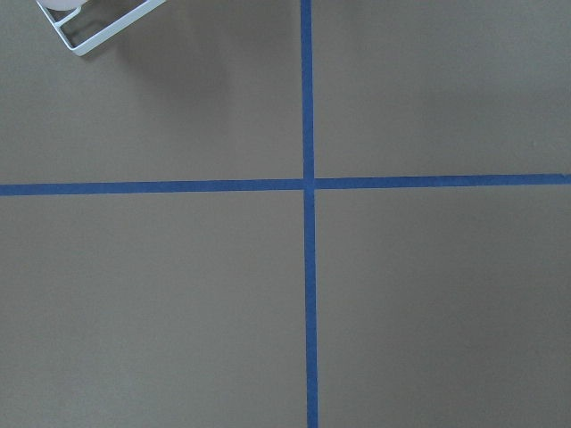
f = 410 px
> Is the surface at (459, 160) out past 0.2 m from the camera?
yes
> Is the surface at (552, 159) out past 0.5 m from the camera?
no
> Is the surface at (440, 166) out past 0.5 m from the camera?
no
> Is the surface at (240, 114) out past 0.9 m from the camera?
no
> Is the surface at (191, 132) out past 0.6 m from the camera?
no
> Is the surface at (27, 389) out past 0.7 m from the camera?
no
